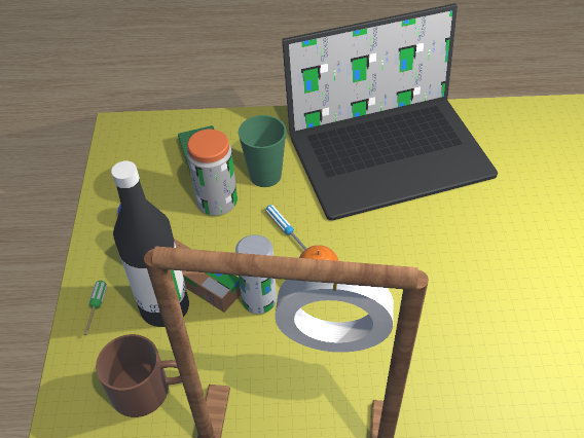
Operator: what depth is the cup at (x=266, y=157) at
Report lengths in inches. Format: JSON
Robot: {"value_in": 46.0}
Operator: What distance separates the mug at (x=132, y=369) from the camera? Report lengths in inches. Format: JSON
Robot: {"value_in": 39.7}
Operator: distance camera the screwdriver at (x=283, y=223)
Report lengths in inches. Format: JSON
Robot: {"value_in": 45.8}
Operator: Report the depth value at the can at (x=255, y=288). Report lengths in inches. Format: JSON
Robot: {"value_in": 39.8}
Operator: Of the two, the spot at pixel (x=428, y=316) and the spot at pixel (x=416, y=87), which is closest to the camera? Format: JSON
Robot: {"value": "spot at pixel (x=428, y=316)"}
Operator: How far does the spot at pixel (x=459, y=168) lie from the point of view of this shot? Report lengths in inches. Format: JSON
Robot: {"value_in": 48.8}
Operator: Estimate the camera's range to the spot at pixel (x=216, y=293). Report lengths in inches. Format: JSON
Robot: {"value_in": 41.3}
